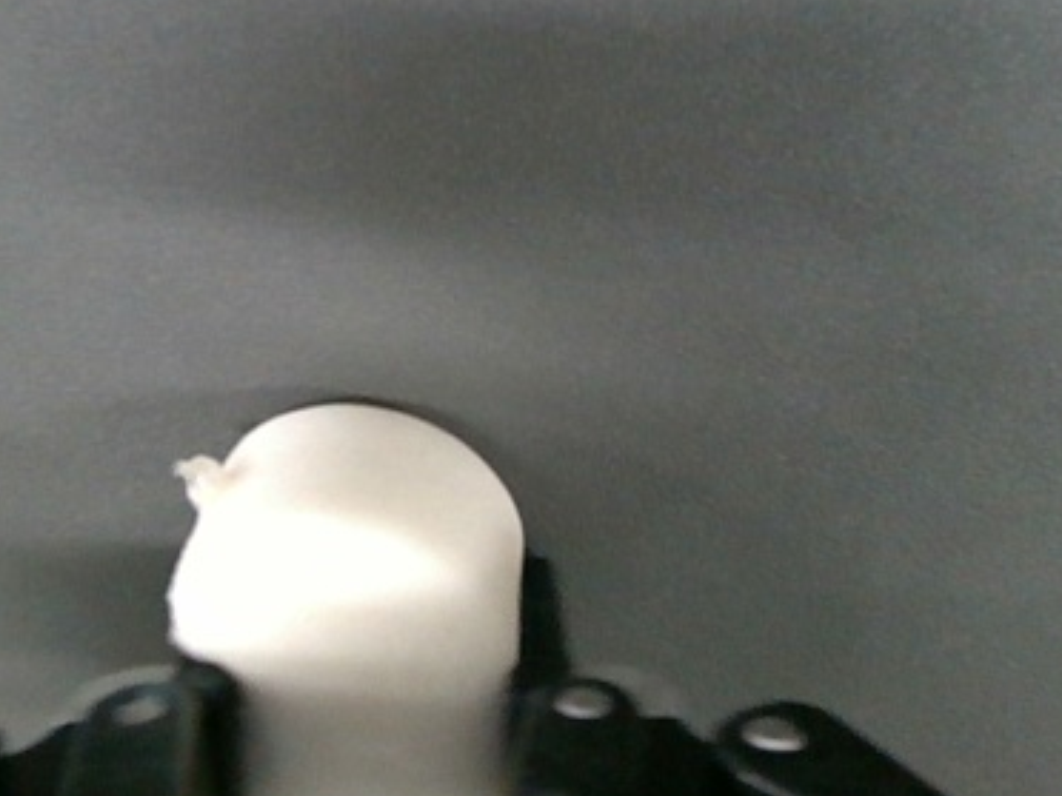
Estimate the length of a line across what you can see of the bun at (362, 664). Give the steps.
Physical size: about 3.8 cm
Edges: (187, 657), (512, 670)
Size in the image = sqrt((512 - 187)^2 + (670 - 657)^2) = 325 px
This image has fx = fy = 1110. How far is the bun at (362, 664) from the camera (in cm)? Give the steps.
Distance = focal length * physical size / size in the image = 1110 * 3.8 / 325 = 13.0 cm
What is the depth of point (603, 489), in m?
0.152
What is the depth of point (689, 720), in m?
0.165
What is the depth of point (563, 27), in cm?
13.2
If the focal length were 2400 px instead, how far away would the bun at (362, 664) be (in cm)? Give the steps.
Distance = focal length * physical size / size in the image = 2400 * 3.8 / 325 = 28.1 cm
